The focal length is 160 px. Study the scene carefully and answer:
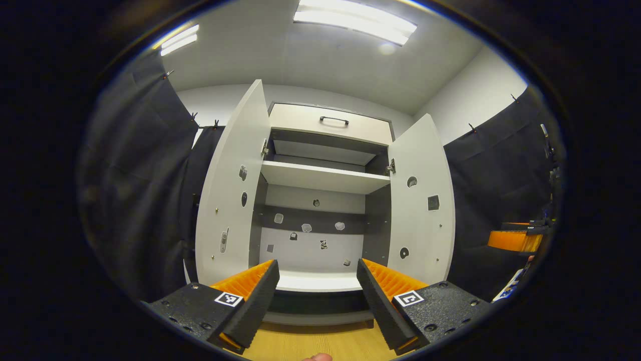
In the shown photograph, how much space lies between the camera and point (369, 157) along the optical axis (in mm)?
747

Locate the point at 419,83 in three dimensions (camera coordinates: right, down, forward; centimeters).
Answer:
(134.5, -151.3, 142.1)

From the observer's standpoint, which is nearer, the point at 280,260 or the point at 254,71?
the point at 280,260

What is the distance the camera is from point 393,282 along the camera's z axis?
8.7 cm

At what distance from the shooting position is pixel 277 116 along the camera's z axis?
1.740 feet

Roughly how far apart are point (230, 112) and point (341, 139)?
5.234 ft

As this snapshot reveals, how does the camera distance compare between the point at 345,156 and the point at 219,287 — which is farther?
the point at 345,156

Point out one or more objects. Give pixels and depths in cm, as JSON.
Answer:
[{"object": "white shoe cabinet", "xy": [320, 178], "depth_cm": 61.6}, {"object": "dark handle", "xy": [346, 122], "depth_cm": 56.9}]

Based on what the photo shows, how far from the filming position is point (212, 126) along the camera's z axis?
3.343ft

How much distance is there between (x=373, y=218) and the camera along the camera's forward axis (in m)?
0.703

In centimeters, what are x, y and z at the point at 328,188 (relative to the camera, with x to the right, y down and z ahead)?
(4.3, 2.9, 75.8)

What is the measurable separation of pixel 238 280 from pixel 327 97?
86.87 inches

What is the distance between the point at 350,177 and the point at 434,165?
309 mm

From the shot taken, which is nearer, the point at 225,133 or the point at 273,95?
the point at 225,133

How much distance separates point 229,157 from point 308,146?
1.534ft

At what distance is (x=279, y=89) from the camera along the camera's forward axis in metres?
1.730

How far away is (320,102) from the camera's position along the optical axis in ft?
5.823

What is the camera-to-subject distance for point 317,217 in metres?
0.784
